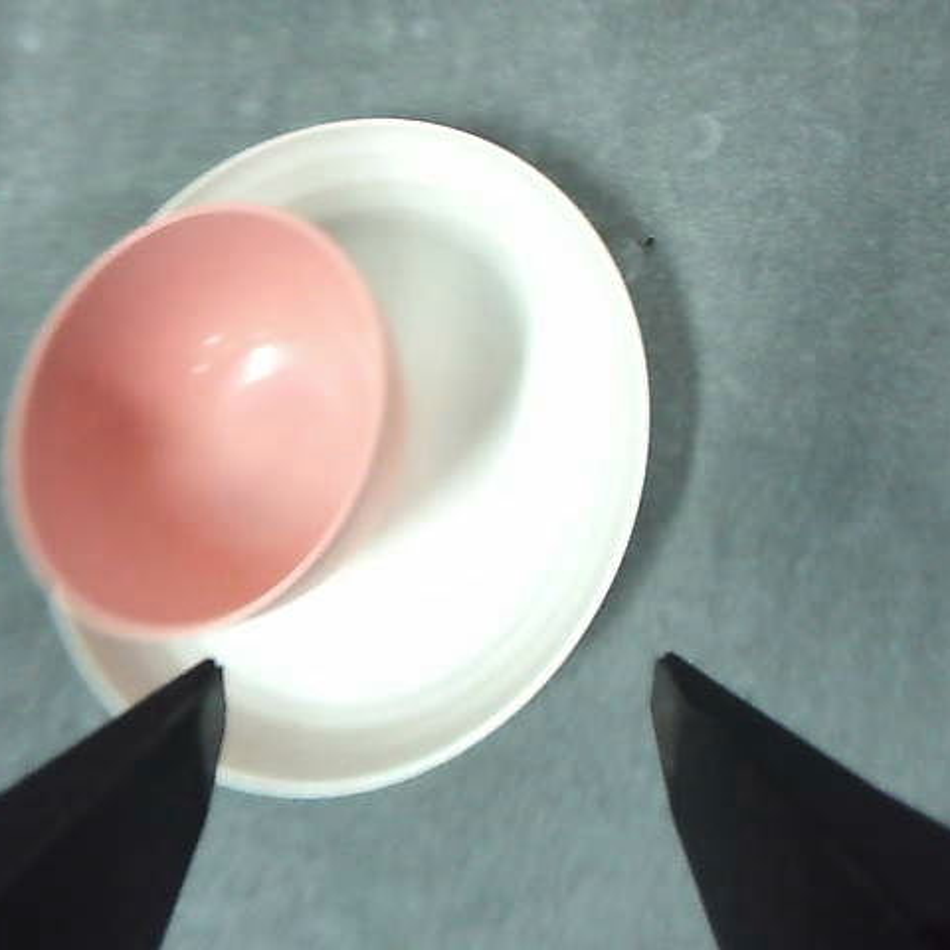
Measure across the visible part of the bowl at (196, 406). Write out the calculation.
True size ≈ 12.5 cm
Edge pixels: (59, 596), (334, 243)
Size in the image = √((334 − 59)² + (596 − 243)²) = 447 px
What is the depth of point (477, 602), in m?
0.255
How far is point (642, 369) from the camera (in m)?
0.235
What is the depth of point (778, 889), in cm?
8.6
